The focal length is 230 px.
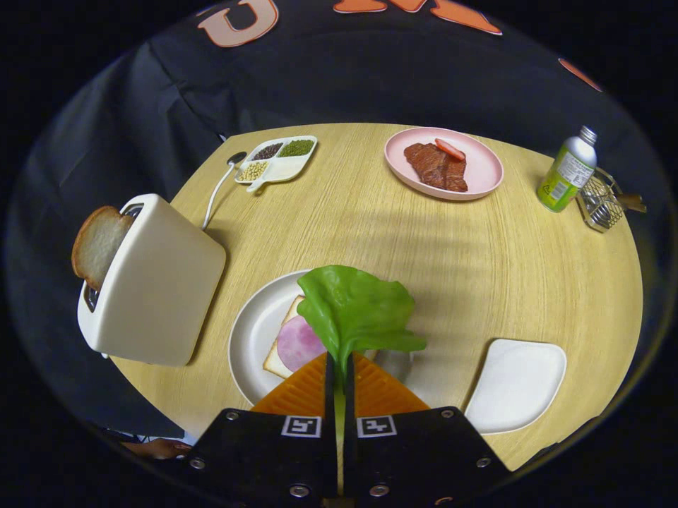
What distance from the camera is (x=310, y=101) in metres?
0.55

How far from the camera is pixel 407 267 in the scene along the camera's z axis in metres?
0.27

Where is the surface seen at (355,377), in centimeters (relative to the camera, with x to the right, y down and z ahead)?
(0.9, 7.6, 10.8)

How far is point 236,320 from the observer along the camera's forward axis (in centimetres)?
24.7

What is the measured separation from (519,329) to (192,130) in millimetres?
1117

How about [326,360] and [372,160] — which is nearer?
[326,360]

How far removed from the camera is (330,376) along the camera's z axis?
108 mm

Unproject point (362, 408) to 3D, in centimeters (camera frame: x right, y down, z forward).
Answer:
(1.0, 7.6, 7.8)

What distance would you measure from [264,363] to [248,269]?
0.16 m

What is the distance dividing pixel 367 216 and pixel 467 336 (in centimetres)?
22.4

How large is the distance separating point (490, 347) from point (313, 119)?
789 millimetres

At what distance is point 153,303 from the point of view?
0.645ft

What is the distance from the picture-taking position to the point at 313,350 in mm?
213

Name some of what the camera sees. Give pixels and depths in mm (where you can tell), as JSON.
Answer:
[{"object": "round plate", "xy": [250, 331], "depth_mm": 253}, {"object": "counter", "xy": [448, 261], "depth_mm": 264}, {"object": "toaster", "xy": [155, 282], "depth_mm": 199}, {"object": "ham slice", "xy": [298, 342], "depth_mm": 219}, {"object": "leafy greens", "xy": [357, 310]}]

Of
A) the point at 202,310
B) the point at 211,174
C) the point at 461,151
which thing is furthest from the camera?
the point at 211,174

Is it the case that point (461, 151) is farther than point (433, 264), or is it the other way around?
point (461, 151)

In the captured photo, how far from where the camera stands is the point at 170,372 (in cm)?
25.7

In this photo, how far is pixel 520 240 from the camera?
25.4cm
